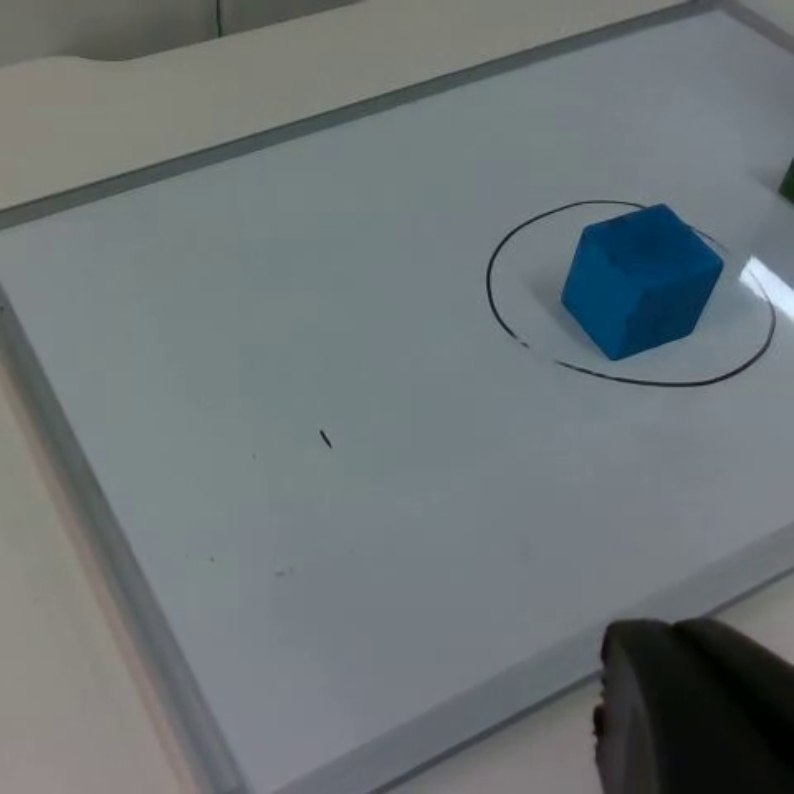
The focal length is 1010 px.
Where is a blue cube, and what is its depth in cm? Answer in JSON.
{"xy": [645, 273], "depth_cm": 48.3}
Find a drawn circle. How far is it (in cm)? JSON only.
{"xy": [733, 334], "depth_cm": 52.6}
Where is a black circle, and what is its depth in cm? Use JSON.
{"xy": [593, 202], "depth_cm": 60.0}
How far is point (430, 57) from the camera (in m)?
0.716
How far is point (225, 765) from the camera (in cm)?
38.4
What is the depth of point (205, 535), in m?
0.451
